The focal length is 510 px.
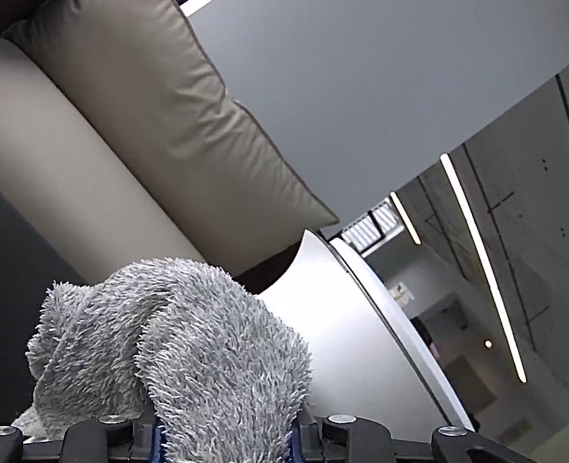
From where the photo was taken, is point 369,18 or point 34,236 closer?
point 34,236

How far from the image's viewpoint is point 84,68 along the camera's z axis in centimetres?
116.0

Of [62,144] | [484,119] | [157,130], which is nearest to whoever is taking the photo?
[62,144]

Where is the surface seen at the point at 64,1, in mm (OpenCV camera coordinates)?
(-529, -590, 1109)

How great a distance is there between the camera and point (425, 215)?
717.4 centimetres

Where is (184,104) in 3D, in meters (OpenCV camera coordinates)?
(-0.251, -0.330, 1.282)

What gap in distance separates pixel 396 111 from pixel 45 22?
4.083 ft

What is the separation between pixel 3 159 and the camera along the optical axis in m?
0.688

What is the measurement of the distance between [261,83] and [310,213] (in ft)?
1.573

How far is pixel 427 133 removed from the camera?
1.917 metres

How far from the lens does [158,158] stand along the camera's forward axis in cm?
129.6

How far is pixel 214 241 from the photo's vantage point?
146.5cm

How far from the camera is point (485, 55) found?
1.848 metres

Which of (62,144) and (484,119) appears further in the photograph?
(484,119)

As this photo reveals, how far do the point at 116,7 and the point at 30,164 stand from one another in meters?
0.600

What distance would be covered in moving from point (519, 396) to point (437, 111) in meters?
6.466

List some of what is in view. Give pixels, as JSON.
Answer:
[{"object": "fluffy grey cloth", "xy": [184, 338]}]

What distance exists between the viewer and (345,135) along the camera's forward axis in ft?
6.019
